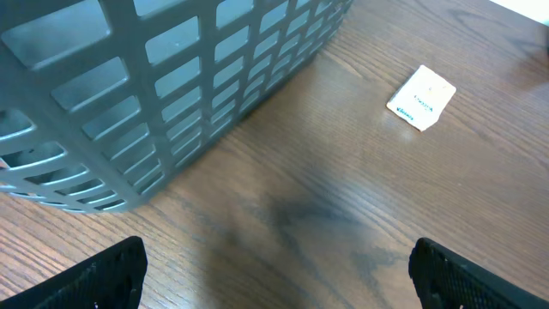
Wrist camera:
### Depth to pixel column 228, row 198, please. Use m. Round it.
Looks like 0.25 metres.

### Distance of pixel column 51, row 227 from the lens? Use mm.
217 millimetres.

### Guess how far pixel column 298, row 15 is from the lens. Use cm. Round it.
Depth: 19 centimetres.

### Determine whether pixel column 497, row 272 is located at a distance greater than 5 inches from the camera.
yep

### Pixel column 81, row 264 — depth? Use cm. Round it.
Somewhere near 7 centimetres.

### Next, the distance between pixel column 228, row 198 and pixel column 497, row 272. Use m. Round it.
That's roughly 0.27 metres.

